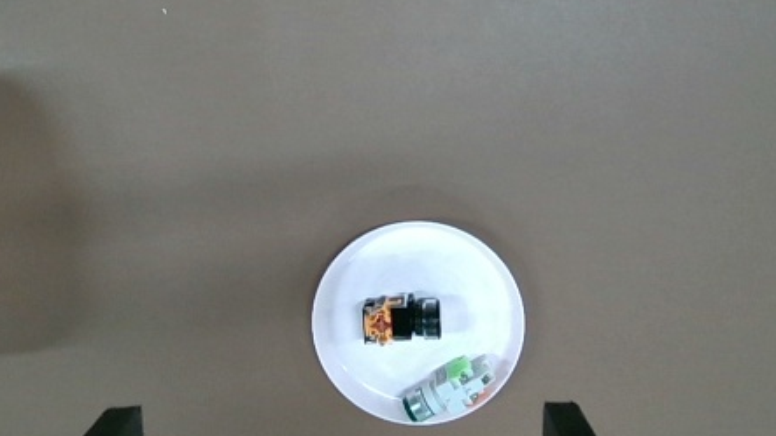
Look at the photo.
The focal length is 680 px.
lateral correction for the plate near 412,256 ... Right
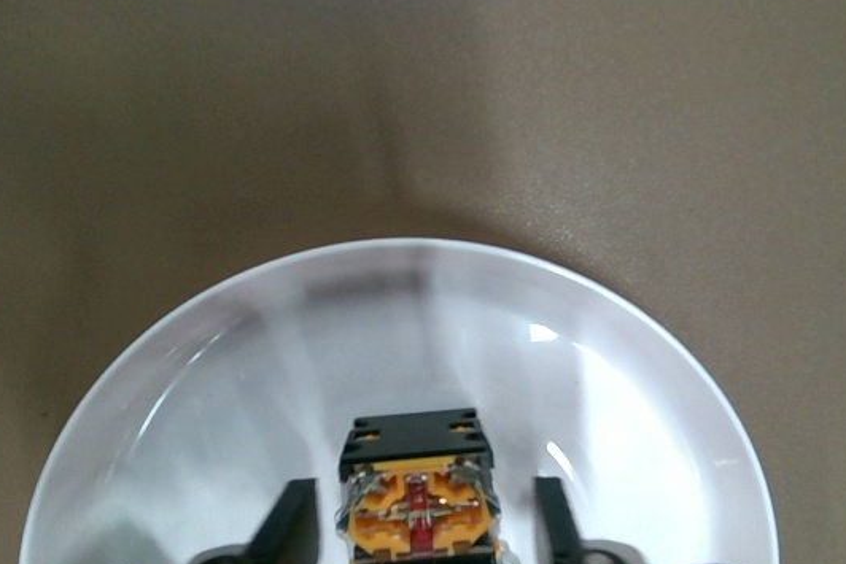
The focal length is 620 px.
lateral correction for the plate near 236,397 ... Left
